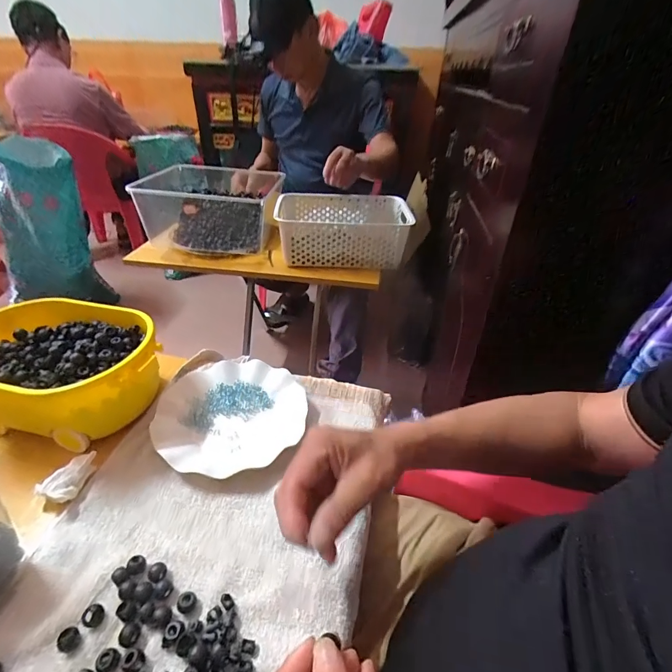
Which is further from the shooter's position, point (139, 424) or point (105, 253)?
point (105, 253)

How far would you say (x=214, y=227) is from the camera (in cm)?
86.1

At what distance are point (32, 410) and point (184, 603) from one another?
26.2 cm

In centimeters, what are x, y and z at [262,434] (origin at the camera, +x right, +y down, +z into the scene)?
(-8.9, 12.0, 45.9)

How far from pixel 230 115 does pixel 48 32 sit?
721 mm

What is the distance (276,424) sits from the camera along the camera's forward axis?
46.8 cm

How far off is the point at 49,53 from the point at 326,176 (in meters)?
1.431

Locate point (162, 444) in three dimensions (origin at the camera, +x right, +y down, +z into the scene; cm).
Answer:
(-20.0, 12.5, 43.2)

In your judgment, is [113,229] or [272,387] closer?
[272,387]

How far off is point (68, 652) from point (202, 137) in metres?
1.973

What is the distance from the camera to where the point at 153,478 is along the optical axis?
1.353ft

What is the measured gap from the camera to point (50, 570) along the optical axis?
1.104 feet

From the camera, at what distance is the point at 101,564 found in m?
0.342

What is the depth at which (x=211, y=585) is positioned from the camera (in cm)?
33.3

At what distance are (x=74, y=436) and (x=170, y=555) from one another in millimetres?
186

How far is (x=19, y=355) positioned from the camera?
18.52 inches

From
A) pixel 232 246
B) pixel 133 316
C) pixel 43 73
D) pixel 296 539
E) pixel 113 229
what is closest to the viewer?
pixel 296 539

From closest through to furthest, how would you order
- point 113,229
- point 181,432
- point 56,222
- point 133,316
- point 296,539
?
point 296,539
point 181,432
point 133,316
point 56,222
point 113,229

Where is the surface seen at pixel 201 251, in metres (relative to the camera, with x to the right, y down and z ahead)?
(-0.313, -0.196, 0.875)

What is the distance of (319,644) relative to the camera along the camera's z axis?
23.7 cm

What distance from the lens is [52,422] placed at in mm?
409

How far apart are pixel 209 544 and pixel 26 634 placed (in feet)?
0.471

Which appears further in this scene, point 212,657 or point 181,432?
point 181,432
